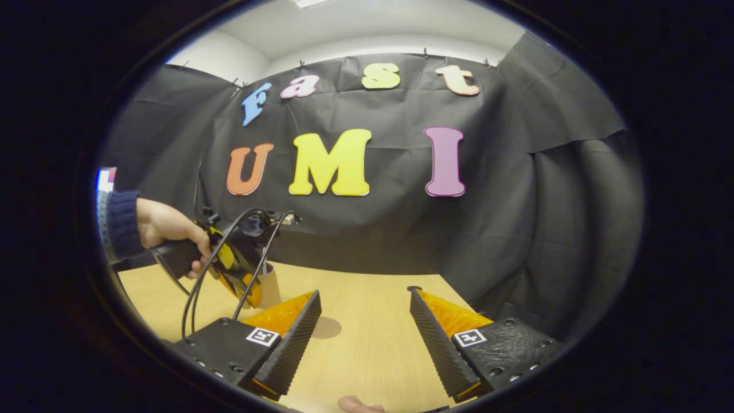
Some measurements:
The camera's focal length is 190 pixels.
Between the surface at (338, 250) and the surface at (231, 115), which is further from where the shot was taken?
The surface at (231, 115).

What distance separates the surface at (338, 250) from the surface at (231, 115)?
About 1.304 m.

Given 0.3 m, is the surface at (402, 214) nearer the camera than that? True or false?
False.

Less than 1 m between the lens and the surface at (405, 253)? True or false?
True.

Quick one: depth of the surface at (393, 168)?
About 0.671 m.

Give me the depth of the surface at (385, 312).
About 0.434 m.

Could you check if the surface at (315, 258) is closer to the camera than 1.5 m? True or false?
True.

